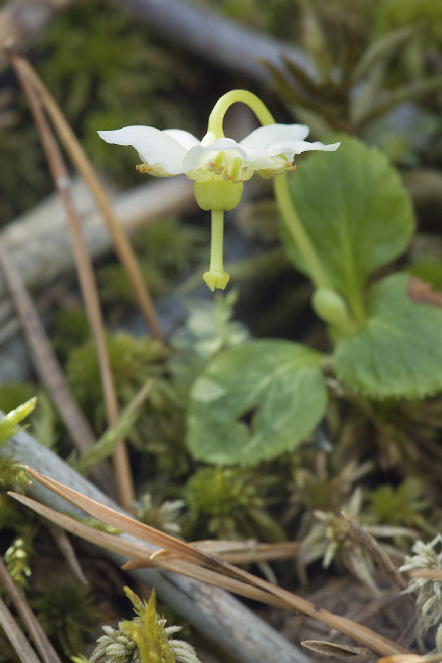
Question: Camera-to-white petal at pixel <150, 146> range? Use mm.
Answer: 54 mm

Question: how long is the white flower at pixel <217, 152>
Use mm.
Answer: 18 mm

